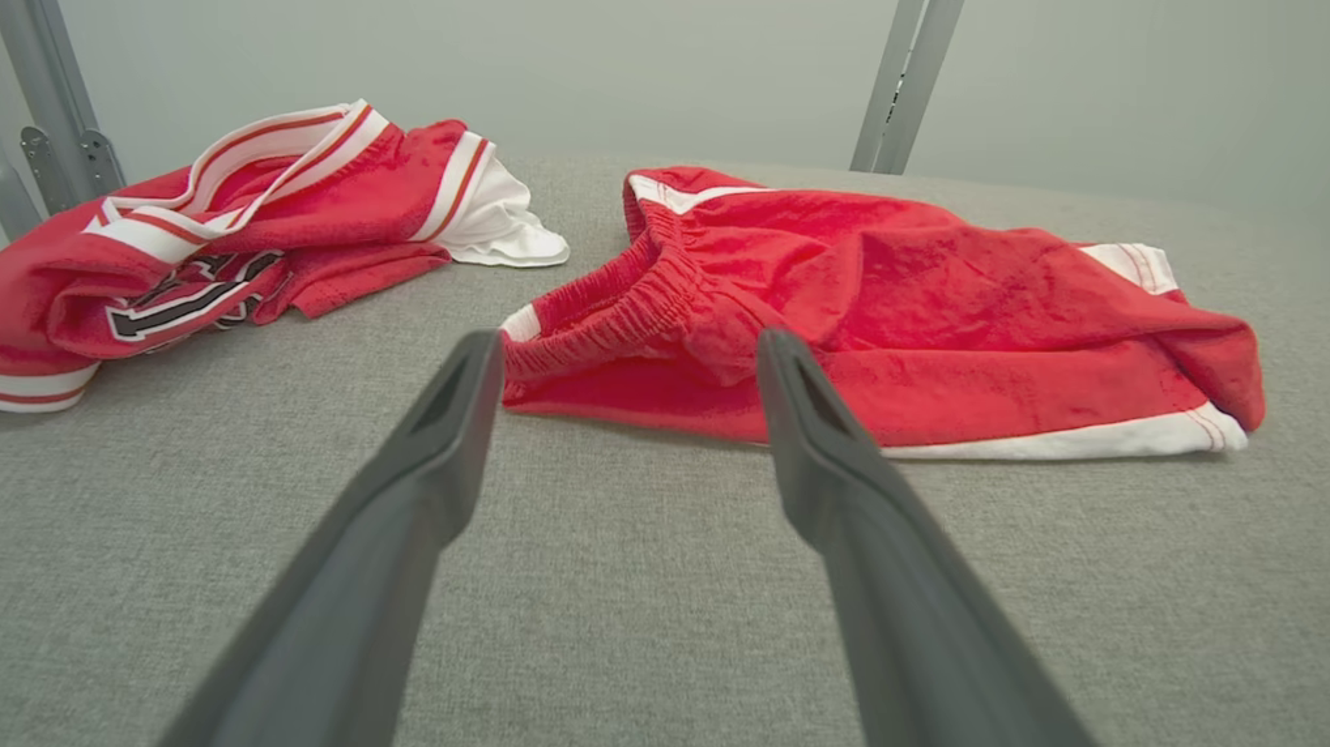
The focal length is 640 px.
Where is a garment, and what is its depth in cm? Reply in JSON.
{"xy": [1018, 345], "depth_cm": 26.2}
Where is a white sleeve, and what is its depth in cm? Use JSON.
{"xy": [495, 234], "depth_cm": 33.2}
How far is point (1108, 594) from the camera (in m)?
0.208
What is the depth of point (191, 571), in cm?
19.3
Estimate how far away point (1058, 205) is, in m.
0.477
